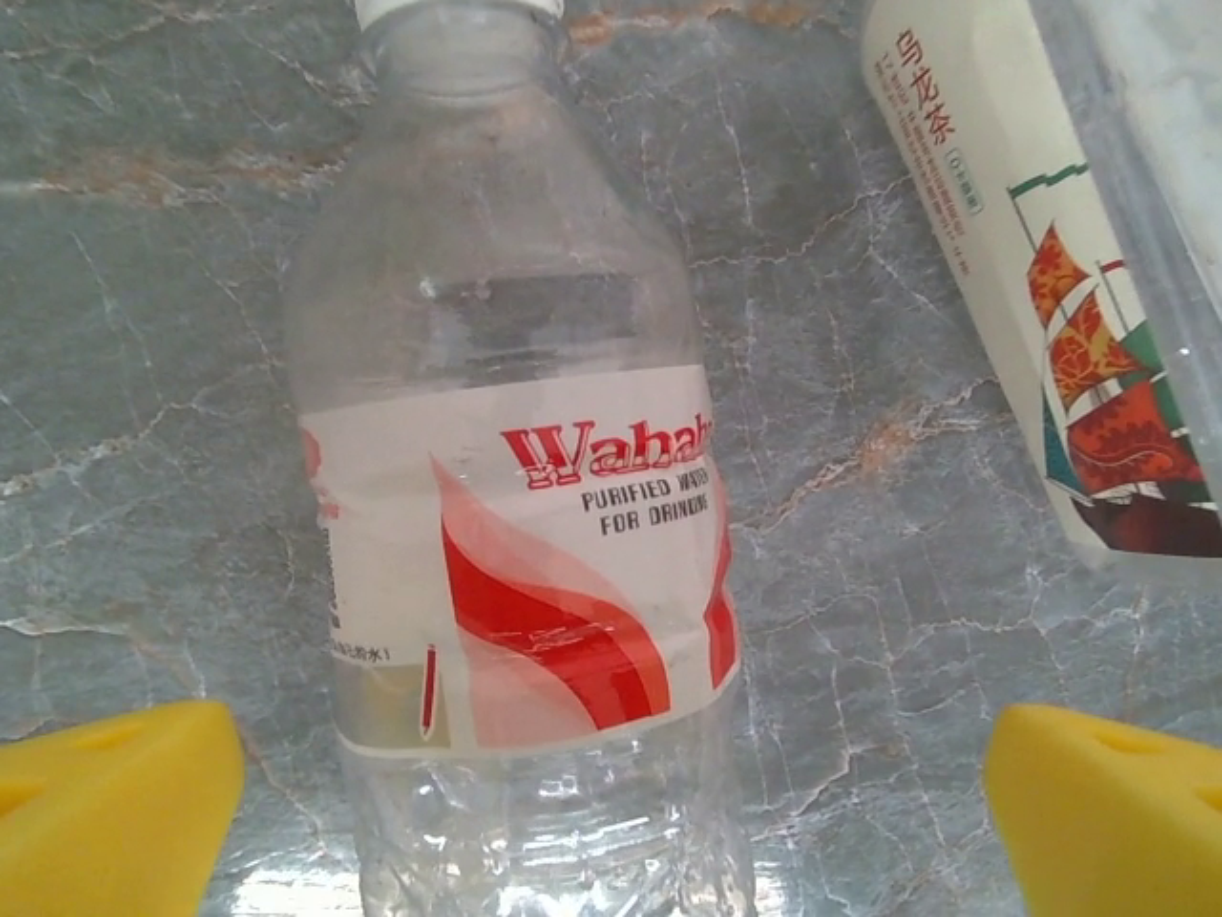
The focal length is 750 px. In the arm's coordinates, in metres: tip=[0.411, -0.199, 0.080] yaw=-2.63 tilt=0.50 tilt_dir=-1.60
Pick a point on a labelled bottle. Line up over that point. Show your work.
Labelled bottle: at (499, 373)
Spot straight below the gripper: (607, 733)
Error right in the picture ≈ -0.013 m
Error up in the picture ≈ 0.045 m
Picture right, in the arm's axes = (cos(yaw), sin(yaw)) = (cos(-2.63), sin(-2.63)) = (-0.872, -0.490)
Picture up, in the arm's axes = (-sin(yaw), cos(yaw)) = (0.490, -0.872)
Move = error right × picture right + error up × picture up = -0.013 × (-0.872, -0.490) + 0.045 × (0.490, -0.872) = (0.033, -0.033) m
New position = tip + move = (0.411, -0.199) + (0.033, -0.033) = (0.444, -0.232) m
Distance to move = √(0.033² + (-0.033)²) = 0.047 m
Lined up already (within 0.02 m)? 0.047 ≥ 0.02, so no
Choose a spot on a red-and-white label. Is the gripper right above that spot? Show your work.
Red-and-white label: at (527, 533)
Spot straight below the gripper: (607, 733)
Error right in the picture ≈ -0.010 m
Error up in the picture ≈ 0.026 m
Picture right, in the arm's axes = (cos(yaw), sin(yaw)) = (cos(-2.63), sin(-2.63)) = (-0.872, -0.490)
Picture up, in the arm's axes = (-sin(yaw), cos(yaw)) = (0.490, -0.872)
Move = error right × picture right + error up × picture up = -0.010 × (-0.872, -0.490) + 0.026 × (0.490, -0.872) = (0.021, -0.018) m
New position = tip + move = (0.411, -0.199) + (0.021, -0.018) = (0.432, -0.217) m
Distance to move = √(0.021² + (-0.018)²) = 0.028 m
Lined up (within 0.02 m)? 0.028 ≥ 0.02, so no
